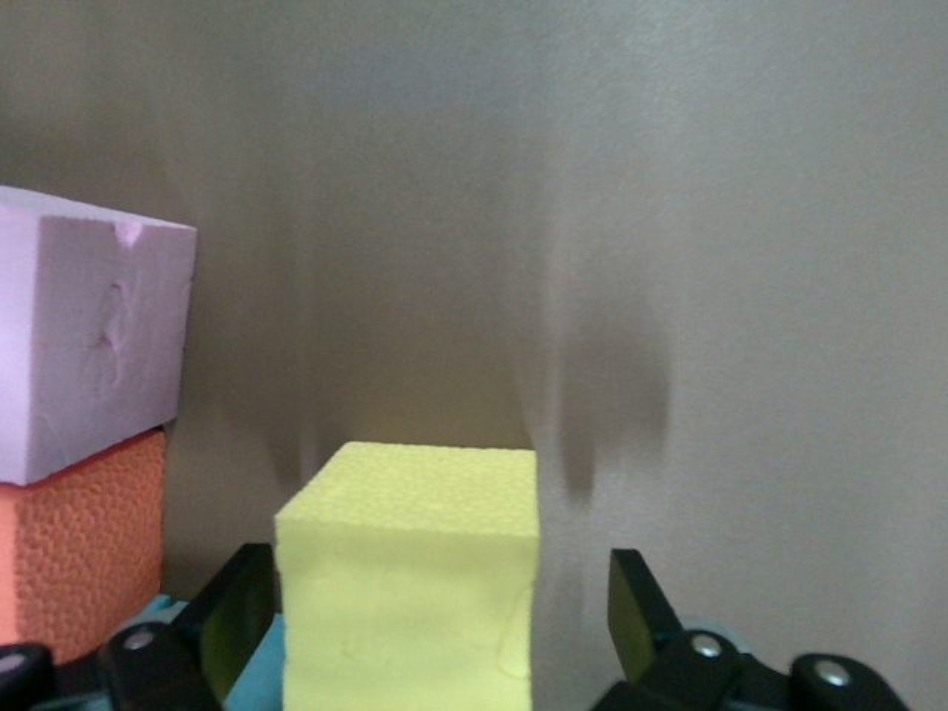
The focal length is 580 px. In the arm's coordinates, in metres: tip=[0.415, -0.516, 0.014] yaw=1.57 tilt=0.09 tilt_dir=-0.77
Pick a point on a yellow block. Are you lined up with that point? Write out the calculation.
Yellow block: pixel (406, 547)
Spot straight below the gripper: (442, 578)
Offset right in the picture ≈ -0.002 m
Offset up in the picture ≈ 0.029 m
Picture right, in the arm's axes = (cos(yaw), sin(yaw)) = (cos(1.57), sin(1.57)) = (0.001, 1.000)
Picture up, in the arm's axes = (-sin(yaw), cos(yaw)) = (-1.000, 0.001)
Move = offset right * picture right + offset up * picture up = -0.002 * (0.001, 1.000) + 0.029 * (-1.000, 0.001) = (-0.029, -0.002) m
Target = tip + move = (0.415, -0.516) + (-0.029, -0.002) = (0.386, -0.518) m
Length of the move = sqrt((-0.029)^2 + (-0.002)^2) = 0.029 m
Lined up (within 0.02 m)? 0.029 >= 0.02, so no
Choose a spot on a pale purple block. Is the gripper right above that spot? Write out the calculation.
Pale purple block: pixel (94, 277)
Spot straight below the gripper: (442, 578)
Offset right in the picture ≈ -0.079 m
Offset up in the picture ≈ 0.087 m
Picture right, in the arm's axes = (cos(yaw), sin(yaw)) = (cos(1.57), sin(1.57)) = (0.001, 1.000)
Picture up, in the arm's axes = (-sin(yaw), cos(yaw)) = (-1.000, 0.001)
Move = offset right * picture right + offset up * picture up = -0.079 * (0.001, 1.000) + 0.087 * (-1.000, 0.001) = (-0.087, -0.079) m
Target = tip + move = (0.415, -0.516) + (-0.087, -0.079) = (0.328, -0.595) m
Length of the move = sqrt((-0.087)^2 + (-0.079)^2) = 0.118 m
Lined up (within 0.02 m)? 0.118 >= 0.02, so no
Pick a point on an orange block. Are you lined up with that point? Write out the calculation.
Orange block: pixel (80, 532)
Spot straight below the gripper: (442, 578)
Offset right in the picture ≈ -0.096 m
Offset up in the picture ≈ 0.019 m
Picture right, in the arm's axes = (cos(yaw), sin(yaw)) = (cos(1.57), sin(1.57)) = (0.001, 1.000)
Picture up, in the arm's axes = (-sin(yaw), cos(yaw)) = (-1.000, 0.001)
Move = offset right * picture right + offset up * picture up = -0.096 * (0.001, 1.000) + 0.019 * (-1.000, 0.001) = (-0.019, -0.096) m
Target = tip + move = (0.415, -0.516) + (-0.019, -0.096) = (0.396, -0.612) m
Length of the move = sqrt((-0.019)^2 + (-0.096)^2) = 0.098 m
Lined up (within 0.02 m)? 0.098 >= 0.02, so no
